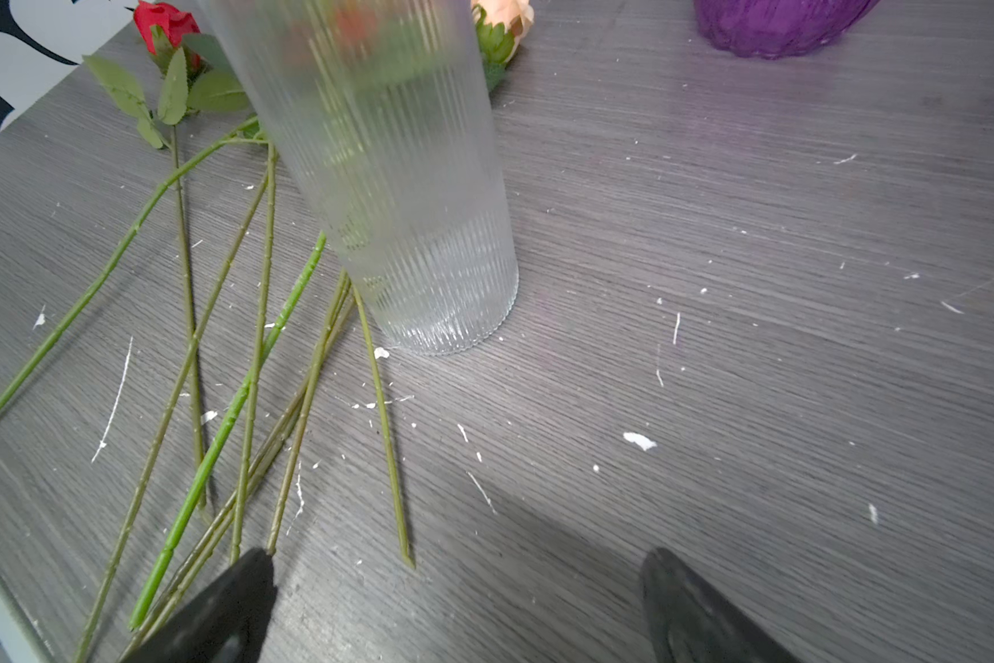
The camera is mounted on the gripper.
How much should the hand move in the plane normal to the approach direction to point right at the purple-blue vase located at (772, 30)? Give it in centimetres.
right by 19.7, then up by 14.5

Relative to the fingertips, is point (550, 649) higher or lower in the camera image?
lower

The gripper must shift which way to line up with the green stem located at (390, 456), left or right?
left

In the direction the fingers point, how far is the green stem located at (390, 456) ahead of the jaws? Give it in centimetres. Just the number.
8.6

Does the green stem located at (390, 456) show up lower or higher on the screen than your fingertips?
higher

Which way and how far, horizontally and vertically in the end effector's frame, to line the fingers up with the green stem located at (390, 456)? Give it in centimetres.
left by 3.3, then down by 4.2

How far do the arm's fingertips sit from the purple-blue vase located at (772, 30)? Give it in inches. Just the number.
13.3

